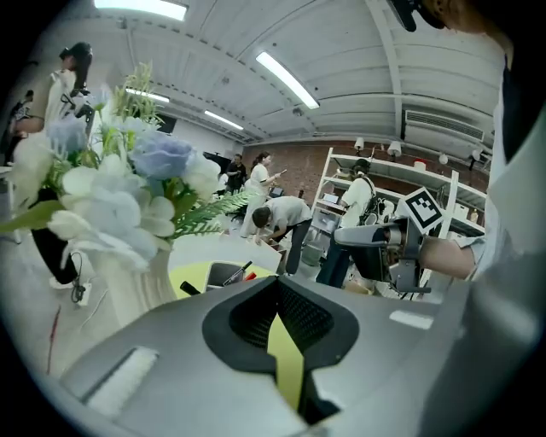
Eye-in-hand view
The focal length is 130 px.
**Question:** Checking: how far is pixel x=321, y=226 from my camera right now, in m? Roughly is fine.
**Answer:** 2.06 metres

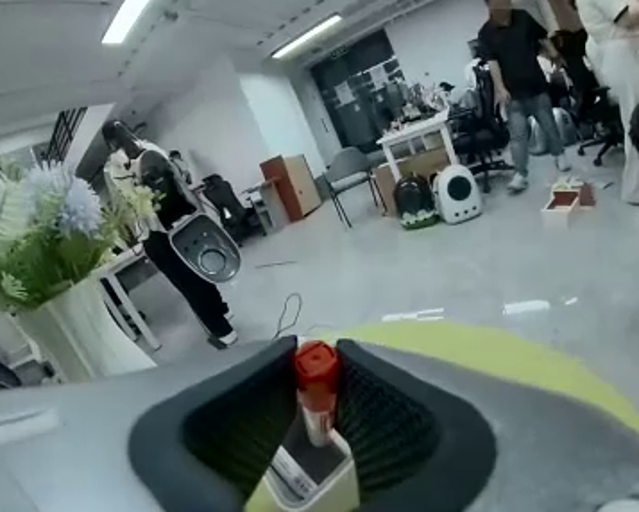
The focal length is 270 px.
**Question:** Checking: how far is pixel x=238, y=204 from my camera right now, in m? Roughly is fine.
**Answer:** 3.94 metres

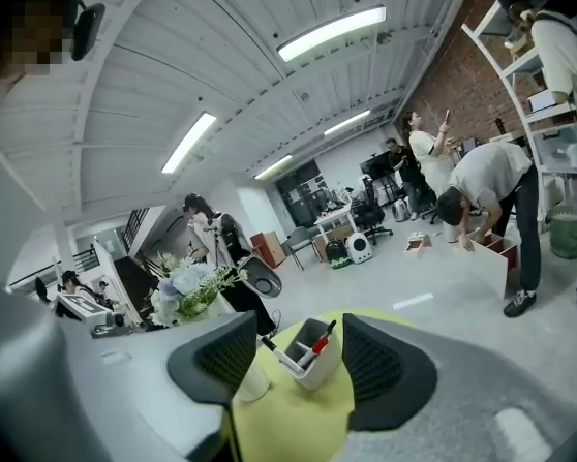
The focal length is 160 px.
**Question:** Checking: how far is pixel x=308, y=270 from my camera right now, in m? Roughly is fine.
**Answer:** 2.73 metres

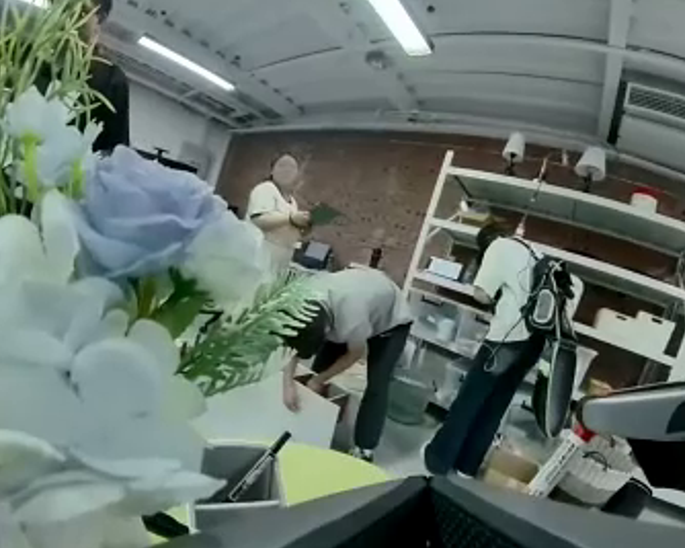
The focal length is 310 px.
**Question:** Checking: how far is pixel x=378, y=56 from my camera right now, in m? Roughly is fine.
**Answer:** 2.19 metres

